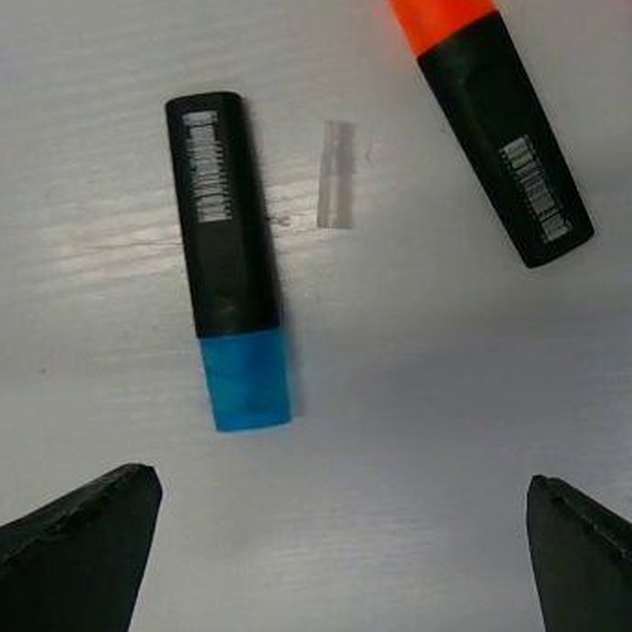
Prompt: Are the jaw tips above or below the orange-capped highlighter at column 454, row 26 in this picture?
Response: Below

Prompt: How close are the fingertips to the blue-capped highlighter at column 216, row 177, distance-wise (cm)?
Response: About 11.9 cm

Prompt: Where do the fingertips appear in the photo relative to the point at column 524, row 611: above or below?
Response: Above

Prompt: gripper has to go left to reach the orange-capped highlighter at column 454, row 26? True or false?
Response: False

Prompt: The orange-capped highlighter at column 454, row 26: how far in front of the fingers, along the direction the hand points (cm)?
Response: About 13.4 cm

